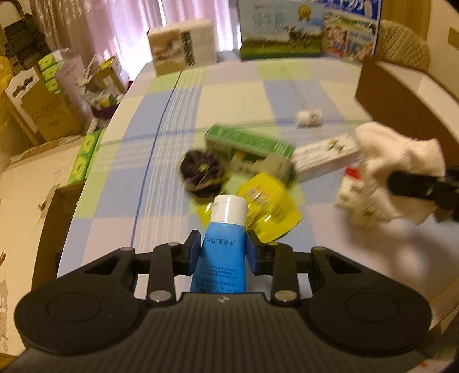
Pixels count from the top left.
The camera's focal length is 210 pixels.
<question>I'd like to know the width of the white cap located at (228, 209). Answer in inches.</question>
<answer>1.1</answer>
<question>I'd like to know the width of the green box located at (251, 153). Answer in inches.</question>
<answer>2.2</answer>
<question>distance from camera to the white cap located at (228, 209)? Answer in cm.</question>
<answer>15.6</answer>
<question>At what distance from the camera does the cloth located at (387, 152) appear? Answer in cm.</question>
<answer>11.4</answer>
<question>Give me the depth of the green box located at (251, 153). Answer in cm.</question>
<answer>25.2</answer>
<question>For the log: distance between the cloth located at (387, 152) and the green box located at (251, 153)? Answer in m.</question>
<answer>0.160</answer>
